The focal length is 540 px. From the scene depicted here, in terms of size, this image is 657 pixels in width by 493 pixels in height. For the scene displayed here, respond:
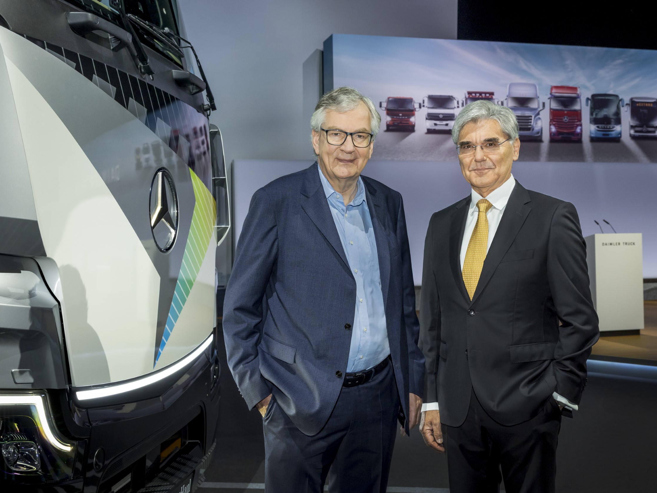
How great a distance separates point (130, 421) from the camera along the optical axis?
1.51 metres

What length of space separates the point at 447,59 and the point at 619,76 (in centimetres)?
289

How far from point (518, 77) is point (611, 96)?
1.66 metres

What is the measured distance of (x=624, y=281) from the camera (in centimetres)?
626

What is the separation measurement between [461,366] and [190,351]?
37.1 inches

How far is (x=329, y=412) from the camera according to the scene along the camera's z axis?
1418 mm

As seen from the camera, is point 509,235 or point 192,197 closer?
point 509,235

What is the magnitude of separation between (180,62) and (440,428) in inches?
66.5

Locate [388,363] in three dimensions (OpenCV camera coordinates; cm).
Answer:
(18, 35, 159)

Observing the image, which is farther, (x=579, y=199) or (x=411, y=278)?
(x=579, y=199)

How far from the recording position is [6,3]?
1217mm

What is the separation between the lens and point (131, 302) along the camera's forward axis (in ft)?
5.00

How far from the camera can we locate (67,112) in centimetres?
134

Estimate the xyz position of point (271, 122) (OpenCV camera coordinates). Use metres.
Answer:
(-0.85, -1.87, 8.05)

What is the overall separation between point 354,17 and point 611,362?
6.07 metres

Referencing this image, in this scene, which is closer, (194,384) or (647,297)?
(194,384)

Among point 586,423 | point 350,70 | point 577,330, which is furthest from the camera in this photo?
point 350,70

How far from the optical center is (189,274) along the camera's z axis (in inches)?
74.3

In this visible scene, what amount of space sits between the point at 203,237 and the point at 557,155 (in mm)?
7492

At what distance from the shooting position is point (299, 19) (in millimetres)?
8084

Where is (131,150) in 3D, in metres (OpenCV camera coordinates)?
(-0.58, -0.28, 1.56)

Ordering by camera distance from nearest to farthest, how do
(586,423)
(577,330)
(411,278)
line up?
1. (577,330)
2. (411,278)
3. (586,423)

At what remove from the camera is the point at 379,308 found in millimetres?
1562
